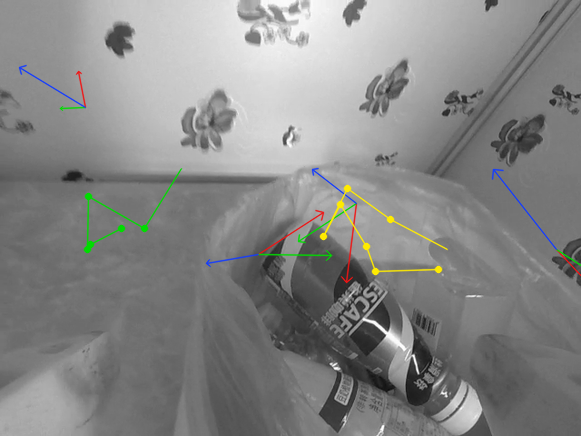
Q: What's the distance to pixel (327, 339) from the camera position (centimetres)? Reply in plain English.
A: Looks like 23.5 cm.
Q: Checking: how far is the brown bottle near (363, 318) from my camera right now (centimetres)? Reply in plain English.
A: About 22.1 cm.
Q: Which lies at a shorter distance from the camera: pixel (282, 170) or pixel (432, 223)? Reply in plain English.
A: It looks like pixel (432, 223) is nearer.
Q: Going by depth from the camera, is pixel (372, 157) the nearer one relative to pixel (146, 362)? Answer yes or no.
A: no
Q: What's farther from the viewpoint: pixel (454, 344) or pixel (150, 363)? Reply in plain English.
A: It's pixel (150, 363).
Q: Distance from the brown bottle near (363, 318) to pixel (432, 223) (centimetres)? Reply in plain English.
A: Somewhere around 11.2 cm.
